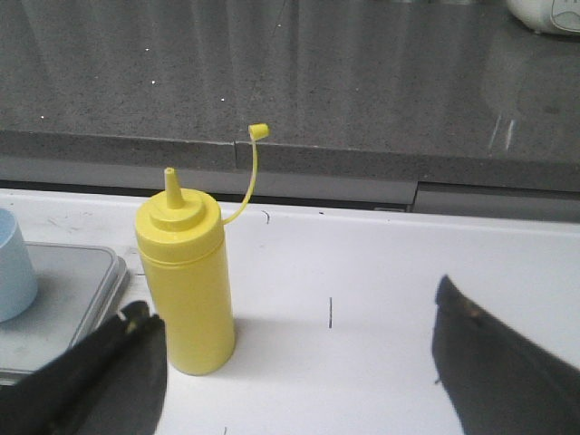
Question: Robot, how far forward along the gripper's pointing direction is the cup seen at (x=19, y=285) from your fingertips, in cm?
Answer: 24 cm

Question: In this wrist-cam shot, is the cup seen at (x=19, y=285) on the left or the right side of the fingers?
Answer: Left

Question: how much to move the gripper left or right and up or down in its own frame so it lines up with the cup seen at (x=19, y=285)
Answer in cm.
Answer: Left: 24 cm / down: 13 cm

